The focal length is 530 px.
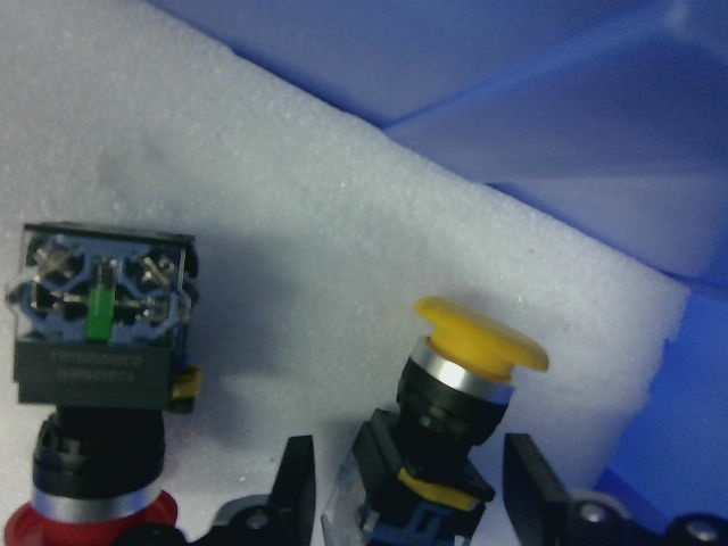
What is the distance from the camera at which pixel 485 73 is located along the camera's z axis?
0.350ft

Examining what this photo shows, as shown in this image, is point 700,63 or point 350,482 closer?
point 700,63

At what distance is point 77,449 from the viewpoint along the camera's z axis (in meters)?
0.129

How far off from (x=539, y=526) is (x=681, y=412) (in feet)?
0.381

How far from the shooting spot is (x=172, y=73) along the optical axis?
6.04 inches

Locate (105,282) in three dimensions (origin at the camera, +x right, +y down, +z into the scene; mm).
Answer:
(-63, 2, 125)

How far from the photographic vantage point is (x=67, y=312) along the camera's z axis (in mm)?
124

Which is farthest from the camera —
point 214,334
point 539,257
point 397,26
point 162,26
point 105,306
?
point 539,257

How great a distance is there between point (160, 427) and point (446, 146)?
0.368ft

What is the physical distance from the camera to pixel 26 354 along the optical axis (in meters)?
0.121

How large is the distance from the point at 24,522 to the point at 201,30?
5.51 inches

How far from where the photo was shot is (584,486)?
0.728 feet

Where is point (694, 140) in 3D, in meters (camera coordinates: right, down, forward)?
(0.057, -0.023, 0.094)

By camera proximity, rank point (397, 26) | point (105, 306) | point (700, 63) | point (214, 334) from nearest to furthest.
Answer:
point (700, 63)
point (397, 26)
point (105, 306)
point (214, 334)

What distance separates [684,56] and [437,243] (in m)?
0.111

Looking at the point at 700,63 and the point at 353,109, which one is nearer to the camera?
the point at 700,63

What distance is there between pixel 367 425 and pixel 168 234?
0.303 ft

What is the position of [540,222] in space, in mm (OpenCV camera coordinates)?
(60, -18, 190)

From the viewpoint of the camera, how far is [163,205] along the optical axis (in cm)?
16.1

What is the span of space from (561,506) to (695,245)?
0.086m

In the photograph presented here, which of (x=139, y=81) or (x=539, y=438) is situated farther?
(x=539, y=438)

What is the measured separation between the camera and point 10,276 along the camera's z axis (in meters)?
0.154

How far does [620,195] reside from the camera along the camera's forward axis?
0.138 metres
